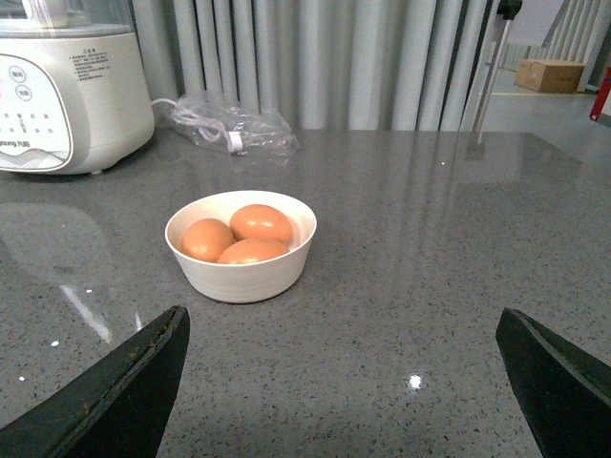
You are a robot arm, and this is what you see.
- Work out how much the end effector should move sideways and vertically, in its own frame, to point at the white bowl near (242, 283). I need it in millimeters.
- 53 millimetres left, 96 millimetres down.
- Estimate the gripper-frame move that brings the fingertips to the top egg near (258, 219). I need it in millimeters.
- 50 millimetres left, 84 millimetres down, 213 millimetres forward.
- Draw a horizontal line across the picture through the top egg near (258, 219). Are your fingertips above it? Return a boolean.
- False.
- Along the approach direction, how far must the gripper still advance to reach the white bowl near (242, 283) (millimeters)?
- 140 millimetres.
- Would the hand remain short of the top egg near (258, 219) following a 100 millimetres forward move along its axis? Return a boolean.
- True
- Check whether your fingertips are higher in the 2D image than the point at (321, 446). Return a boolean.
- True.
